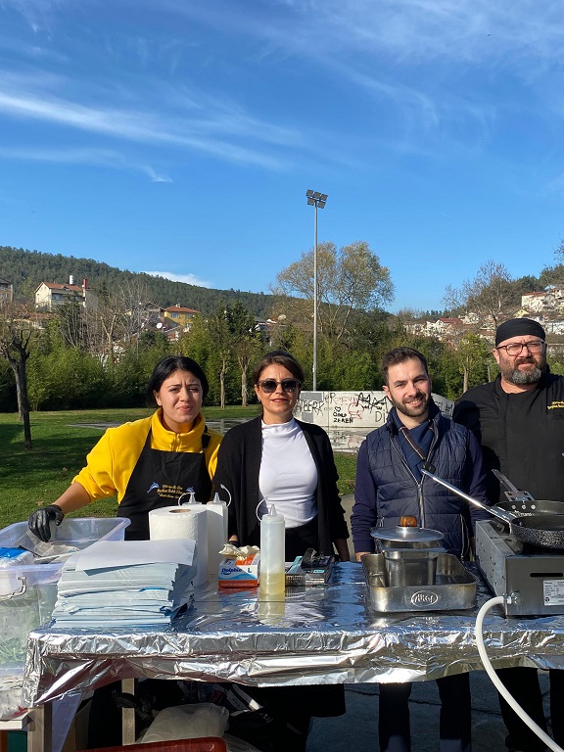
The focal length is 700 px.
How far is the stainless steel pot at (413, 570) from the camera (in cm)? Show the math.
Opposite edges: (382, 553), (445, 551)
Real span ≈ 20.6 cm
Span in the image = √((445 − 382)² + (553 − 551)²) = 63 px
Distance = focal length × real span / span in the image = 700 × 20.6 / 63 = 228.9 cm
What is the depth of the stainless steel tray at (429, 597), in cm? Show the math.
Opposite edges: (365, 582), (478, 581)
Real span ≈ 35.7 cm
Span in the image = √((478 − 365)² + (582 − 581)²) = 113 px
Distance = focal length × real span / span in the image = 700 × 35.7 / 113 = 221.2 cm
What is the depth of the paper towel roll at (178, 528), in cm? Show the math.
Opposite edges: (197, 503), (197, 587)
Real span ≈ 30.3 cm
Span in the image = 587 − 503 = 84 px
Distance = focal length × real span / span in the image = 700 × 30.3 / 84 = 252.5 cm
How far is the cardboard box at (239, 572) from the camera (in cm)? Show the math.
Opposite edges: (219, 570), (258, 570)
Real span ≈ 15.1 cm
Span in the image = 258 − 219 = 39 px
Distance = focal length × real span / span in the image = 700 × 15.1 / 39 = 271.0 cm
